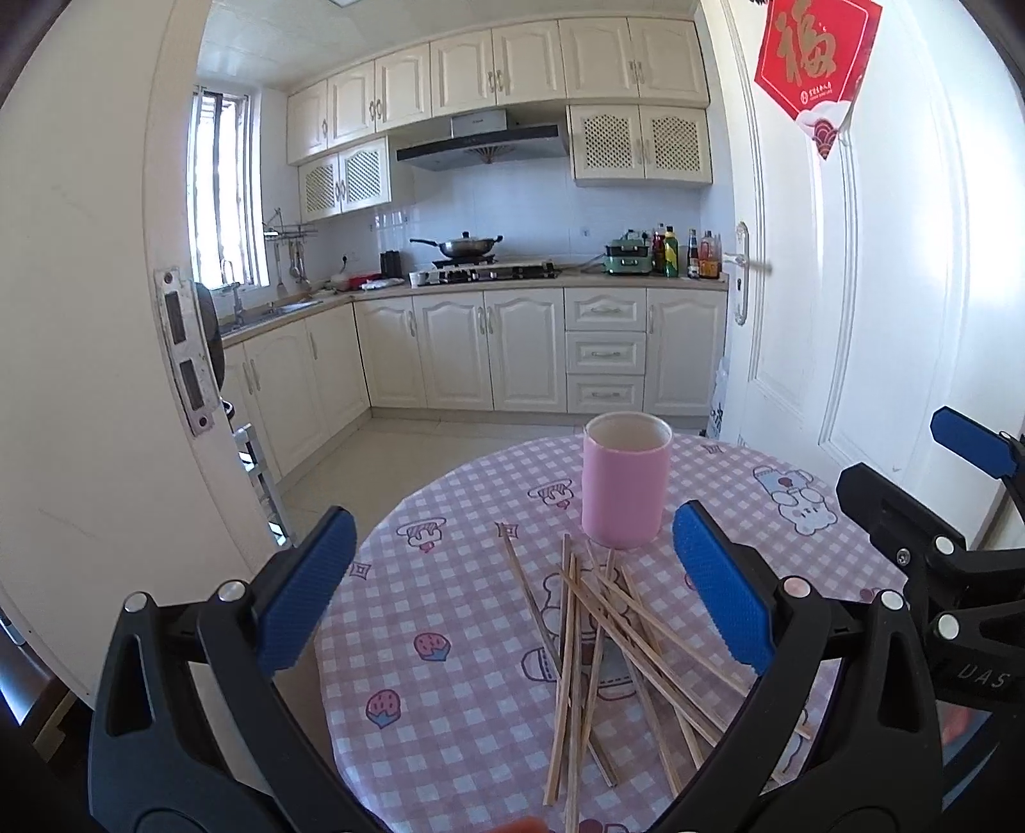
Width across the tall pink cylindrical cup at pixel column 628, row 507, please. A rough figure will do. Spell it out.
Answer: eight centimetres
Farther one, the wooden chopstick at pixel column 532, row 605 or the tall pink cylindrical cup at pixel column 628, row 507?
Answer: the tall pink cylindrical cup
